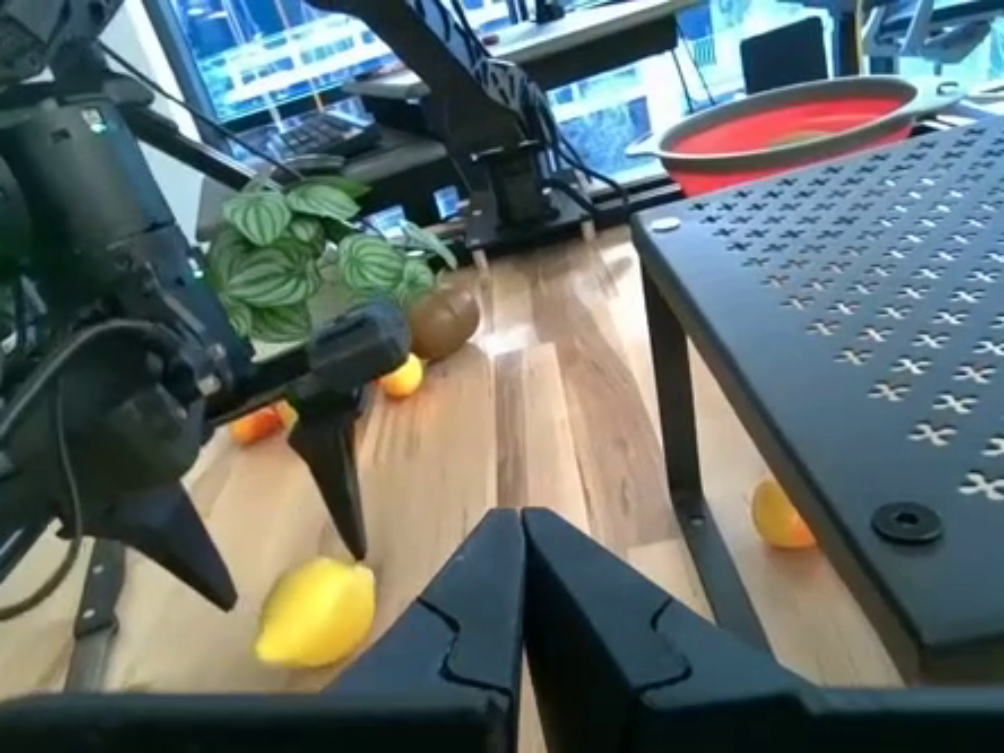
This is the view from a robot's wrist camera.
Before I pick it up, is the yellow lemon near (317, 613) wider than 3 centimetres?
yep
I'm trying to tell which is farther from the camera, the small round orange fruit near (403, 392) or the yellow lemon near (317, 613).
the small round orange fruit
